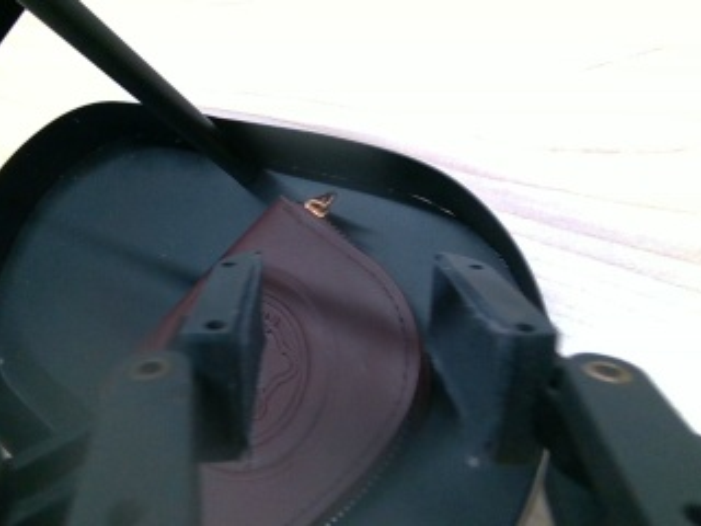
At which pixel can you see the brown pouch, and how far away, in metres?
(325, 362), 0.140 metres

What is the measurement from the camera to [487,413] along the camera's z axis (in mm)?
83

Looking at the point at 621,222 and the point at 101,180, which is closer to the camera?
the point at 621,222

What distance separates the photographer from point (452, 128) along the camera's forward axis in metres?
0.19

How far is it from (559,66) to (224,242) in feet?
0.48

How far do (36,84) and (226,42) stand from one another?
0.18m

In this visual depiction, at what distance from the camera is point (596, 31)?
0.598 feet

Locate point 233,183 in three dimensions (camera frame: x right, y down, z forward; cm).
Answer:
(-5.4, -3.7, 21.6)

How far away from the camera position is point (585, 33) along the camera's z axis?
184 millimetres

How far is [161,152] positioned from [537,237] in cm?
18.9

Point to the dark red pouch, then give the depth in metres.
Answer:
[325,329], 0.143 metres

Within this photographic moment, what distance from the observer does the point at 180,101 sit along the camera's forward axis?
0.554ft

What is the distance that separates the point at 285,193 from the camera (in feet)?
0.66

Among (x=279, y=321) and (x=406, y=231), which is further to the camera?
(x=406, y=231)

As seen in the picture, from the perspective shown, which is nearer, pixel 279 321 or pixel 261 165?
pixel 279 321

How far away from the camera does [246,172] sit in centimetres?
20.5

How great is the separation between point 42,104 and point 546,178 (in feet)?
1.09

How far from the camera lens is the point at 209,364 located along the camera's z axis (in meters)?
0.07

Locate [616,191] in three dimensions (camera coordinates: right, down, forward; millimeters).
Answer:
(83, -22, 157)
